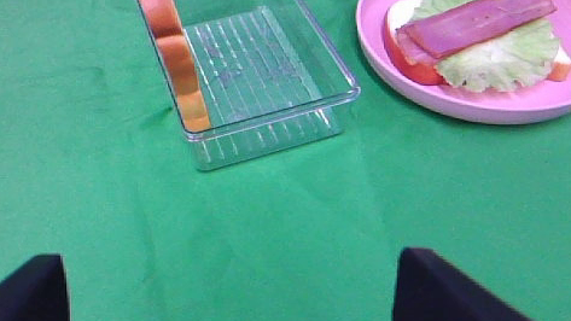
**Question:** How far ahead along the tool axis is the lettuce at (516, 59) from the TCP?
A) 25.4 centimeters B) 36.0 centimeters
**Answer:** B

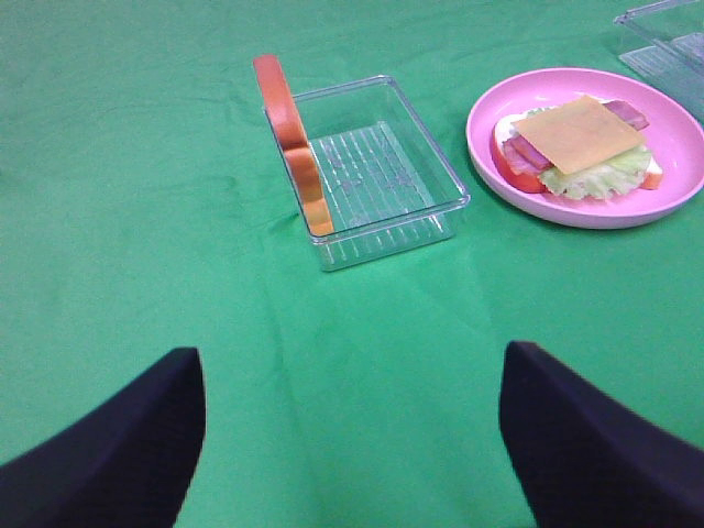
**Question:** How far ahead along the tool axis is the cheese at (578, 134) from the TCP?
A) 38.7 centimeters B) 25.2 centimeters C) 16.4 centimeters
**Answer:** A

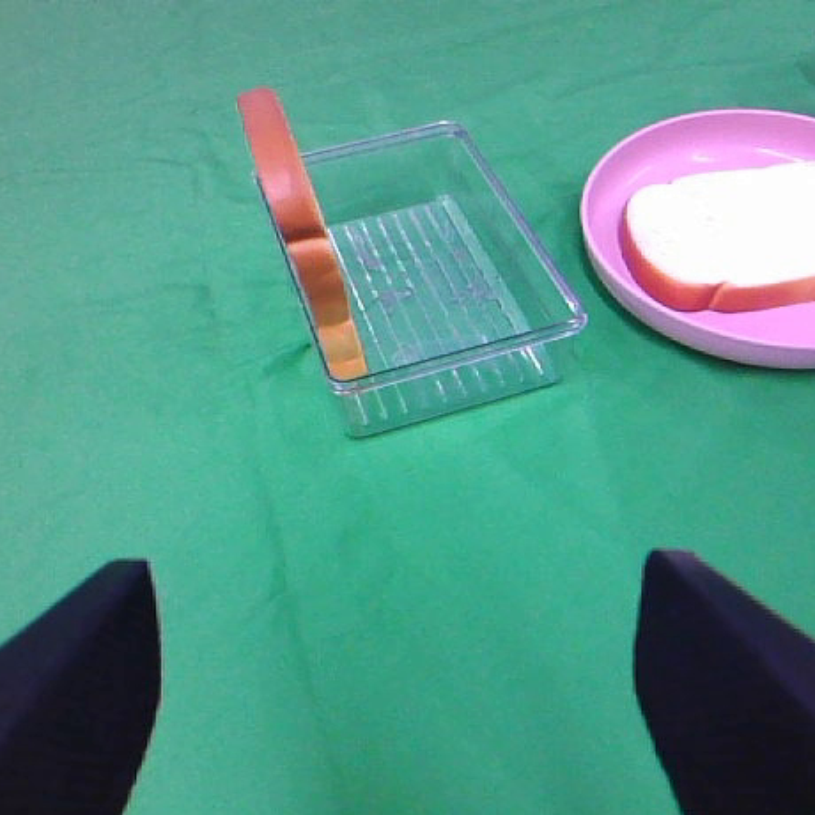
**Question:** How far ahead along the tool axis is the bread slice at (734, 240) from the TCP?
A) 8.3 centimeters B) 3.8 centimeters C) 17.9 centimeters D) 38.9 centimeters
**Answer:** D

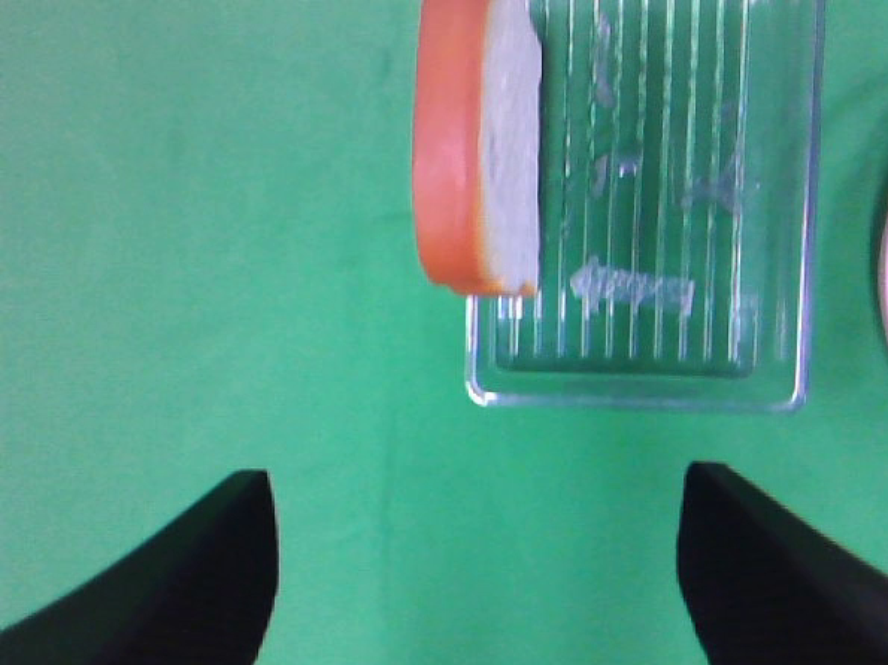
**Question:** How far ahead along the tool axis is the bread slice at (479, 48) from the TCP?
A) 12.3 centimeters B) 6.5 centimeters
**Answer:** A

